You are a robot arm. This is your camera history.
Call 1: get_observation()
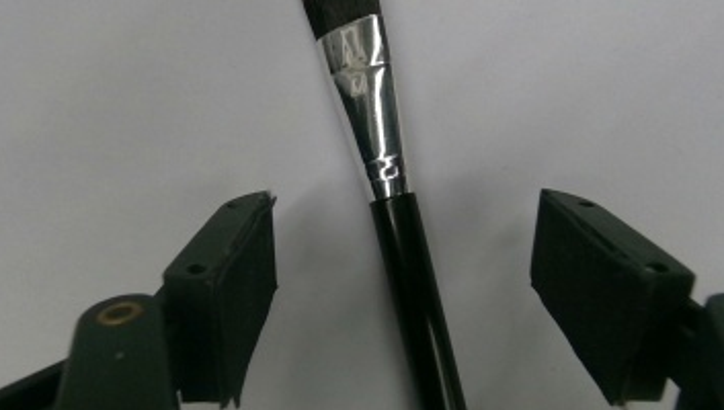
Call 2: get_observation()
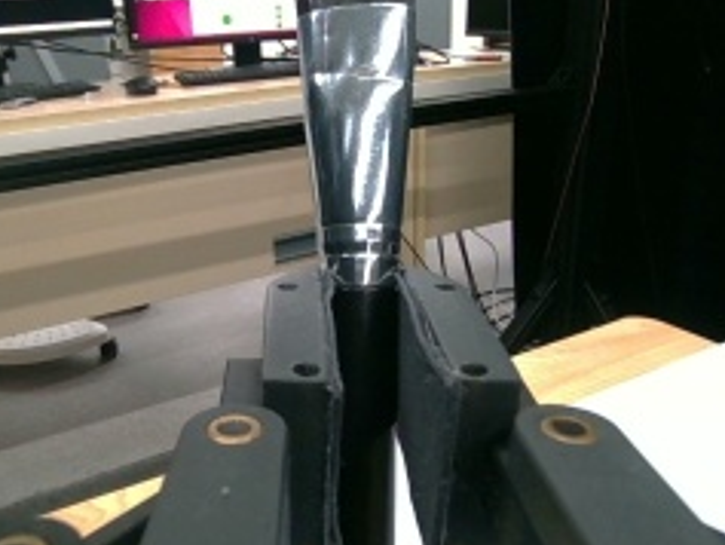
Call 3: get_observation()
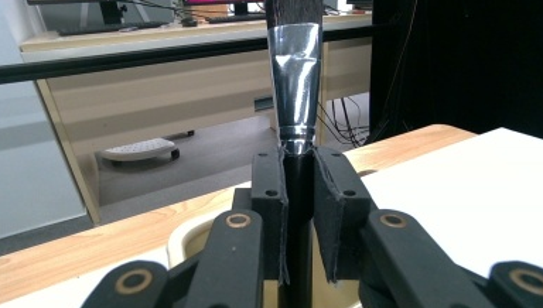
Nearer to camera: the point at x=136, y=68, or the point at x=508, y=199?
The point at x=508, y=199.
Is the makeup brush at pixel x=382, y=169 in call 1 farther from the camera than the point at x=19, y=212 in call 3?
No.
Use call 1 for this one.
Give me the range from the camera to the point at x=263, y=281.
Around 0.091 m.
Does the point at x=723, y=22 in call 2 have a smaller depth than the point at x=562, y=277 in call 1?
No.
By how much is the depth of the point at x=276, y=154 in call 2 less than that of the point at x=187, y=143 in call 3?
0.599 m.
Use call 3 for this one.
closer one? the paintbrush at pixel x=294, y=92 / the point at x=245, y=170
The paintbrush at pixel x=294, y=92.
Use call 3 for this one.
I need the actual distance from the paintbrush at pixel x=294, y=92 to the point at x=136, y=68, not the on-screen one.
Around 1.209 m.
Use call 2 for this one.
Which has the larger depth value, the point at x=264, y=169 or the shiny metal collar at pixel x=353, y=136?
The point at x=264, y=169.
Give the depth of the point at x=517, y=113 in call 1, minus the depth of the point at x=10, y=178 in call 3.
-0.950 m.
